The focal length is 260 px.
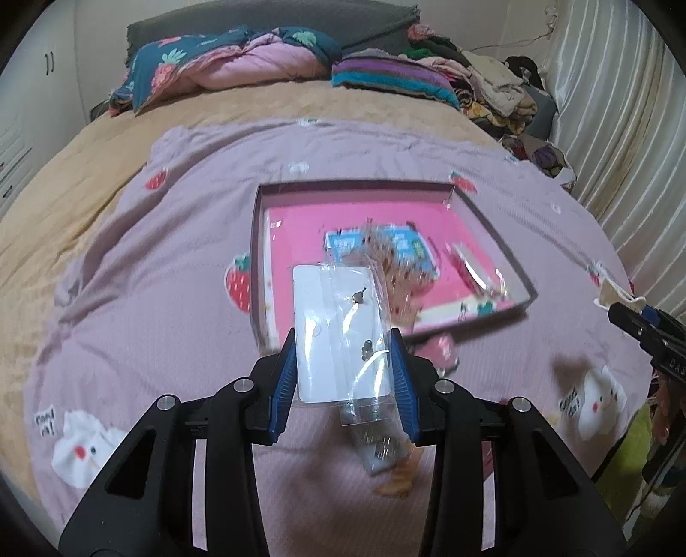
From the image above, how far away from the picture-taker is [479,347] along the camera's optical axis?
0.24 meters

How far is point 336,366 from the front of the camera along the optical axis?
107mm

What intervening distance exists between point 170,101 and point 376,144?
1009 mm

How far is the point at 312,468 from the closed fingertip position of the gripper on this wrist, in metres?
0.12

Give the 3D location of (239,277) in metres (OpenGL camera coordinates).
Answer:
(-0.109, -0.005, -0.265)

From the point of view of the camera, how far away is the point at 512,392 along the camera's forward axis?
0.691ft

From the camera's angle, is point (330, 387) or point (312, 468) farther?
point (312, 468)

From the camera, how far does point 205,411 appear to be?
2.68 inches

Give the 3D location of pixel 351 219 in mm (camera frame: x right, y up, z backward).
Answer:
(11, 72, -345)

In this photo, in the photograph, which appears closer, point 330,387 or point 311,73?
point 330,387

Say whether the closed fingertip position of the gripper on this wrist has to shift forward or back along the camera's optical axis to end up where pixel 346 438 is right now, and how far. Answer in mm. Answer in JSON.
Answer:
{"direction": "forward", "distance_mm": 50}

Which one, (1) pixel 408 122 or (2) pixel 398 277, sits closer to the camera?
(2) pixel 398 277

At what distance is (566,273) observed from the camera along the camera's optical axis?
0.34 meters

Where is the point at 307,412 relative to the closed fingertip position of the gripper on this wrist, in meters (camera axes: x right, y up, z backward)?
(-0.028, -0.077, -0.060)

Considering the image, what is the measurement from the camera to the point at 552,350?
0.797 feet

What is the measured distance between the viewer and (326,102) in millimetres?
728

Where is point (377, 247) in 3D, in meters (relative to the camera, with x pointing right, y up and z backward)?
(0.037, 0.027, -0.274)

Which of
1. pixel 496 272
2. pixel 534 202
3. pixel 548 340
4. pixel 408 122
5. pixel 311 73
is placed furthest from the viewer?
pixel 311 73

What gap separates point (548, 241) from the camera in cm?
38.3

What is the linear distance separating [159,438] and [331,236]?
0.948ft

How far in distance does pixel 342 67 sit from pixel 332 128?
0.68 metres

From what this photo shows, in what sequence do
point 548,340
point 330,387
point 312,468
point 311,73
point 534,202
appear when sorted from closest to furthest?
point 330,387
point 312,468
point 548,340
point 534,202
point 311,73

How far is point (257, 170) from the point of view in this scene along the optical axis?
39.0 centimetres

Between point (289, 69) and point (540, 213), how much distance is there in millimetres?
1127

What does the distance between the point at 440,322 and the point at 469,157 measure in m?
0.50

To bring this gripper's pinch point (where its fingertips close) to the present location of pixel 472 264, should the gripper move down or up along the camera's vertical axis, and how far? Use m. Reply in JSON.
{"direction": "up", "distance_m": 0.046}

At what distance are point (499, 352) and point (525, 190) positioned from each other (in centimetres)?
46.9
